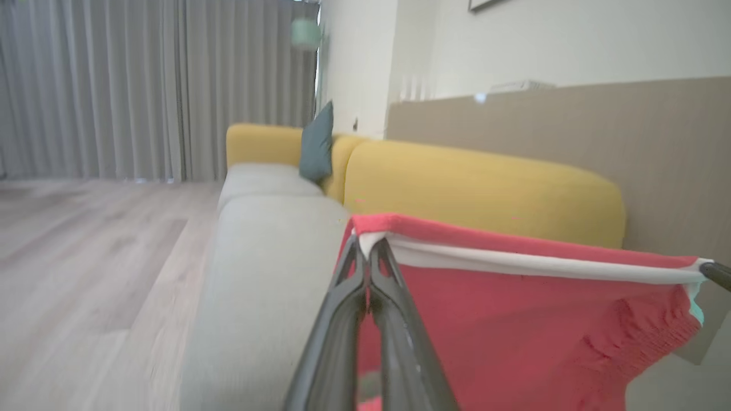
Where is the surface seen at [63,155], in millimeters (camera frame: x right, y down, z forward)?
(-3054, -633, 2654)

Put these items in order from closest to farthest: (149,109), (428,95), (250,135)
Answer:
(428,95)
(250,135)
(149,109)

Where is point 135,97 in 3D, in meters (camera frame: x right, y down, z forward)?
(-2.355, -1.239, 2.755)

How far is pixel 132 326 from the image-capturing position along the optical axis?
93.1 centimetres

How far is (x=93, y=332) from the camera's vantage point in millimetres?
879

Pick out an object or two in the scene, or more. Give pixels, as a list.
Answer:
- garment (513, 319)

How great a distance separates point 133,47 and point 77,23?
0.493 metres

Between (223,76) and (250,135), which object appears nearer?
(250,135)

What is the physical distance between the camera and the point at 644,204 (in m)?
0.614

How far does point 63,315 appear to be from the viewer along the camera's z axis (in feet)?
3.047

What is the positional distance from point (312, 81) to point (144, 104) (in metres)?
1.828

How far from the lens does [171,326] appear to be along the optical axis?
95.7 centimetres

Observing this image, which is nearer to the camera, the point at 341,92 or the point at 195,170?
the point at 341,92

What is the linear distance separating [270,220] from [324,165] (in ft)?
2.540

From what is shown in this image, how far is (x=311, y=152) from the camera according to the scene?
1769 mm

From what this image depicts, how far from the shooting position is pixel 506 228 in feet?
1.939

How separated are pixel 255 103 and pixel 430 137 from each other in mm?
2655

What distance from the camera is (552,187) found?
1.793 ft
